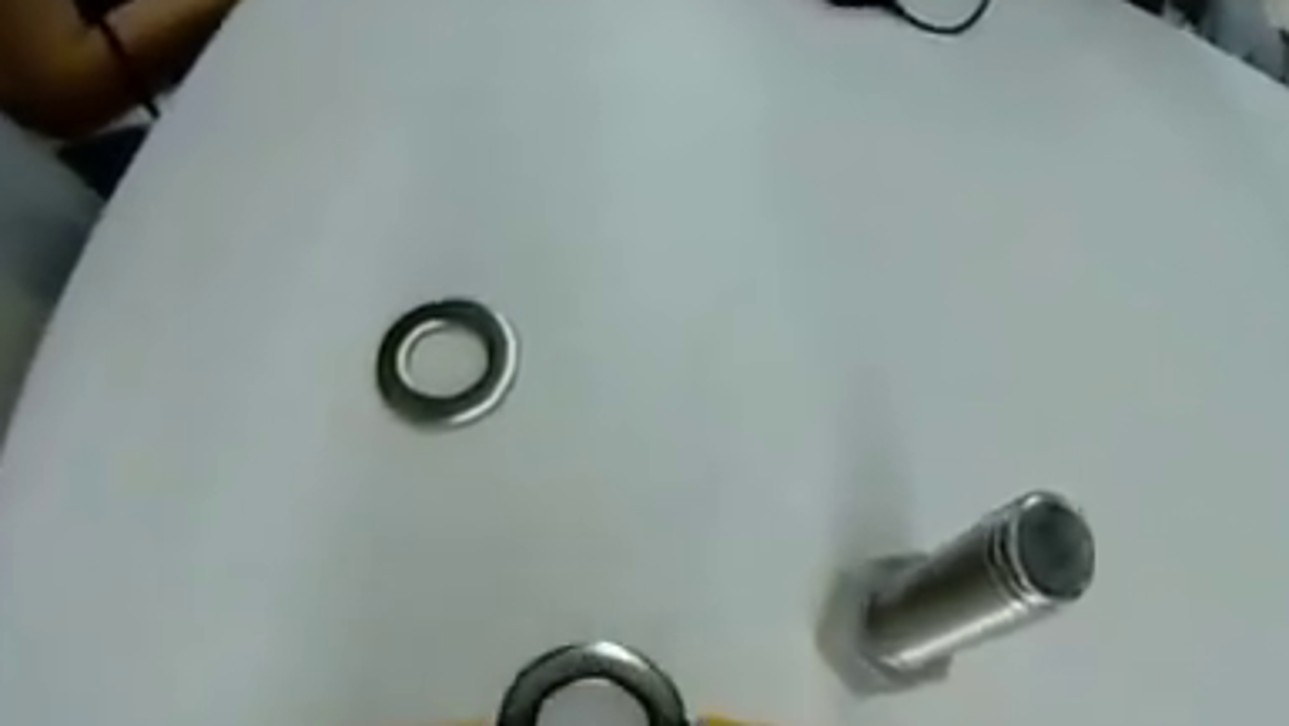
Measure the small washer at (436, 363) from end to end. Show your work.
Real size ≈ 3.6 cm
Endpoints: (376, 363), (517, 363)
Apparent size = 517 - 376 = 141 px
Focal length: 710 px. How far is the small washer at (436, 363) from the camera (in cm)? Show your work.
Depth = focal length · real size / apparent size = 710 · 3.6 / 141 = 18.1 cm
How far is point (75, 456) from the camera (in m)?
0.17
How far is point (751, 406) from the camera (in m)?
0.17
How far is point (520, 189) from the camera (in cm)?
20.6
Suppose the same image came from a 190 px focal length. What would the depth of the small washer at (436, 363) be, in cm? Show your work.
Depth = focal length · real size / apparent size = 190 · 3.6 / 141 = 4.9 cm
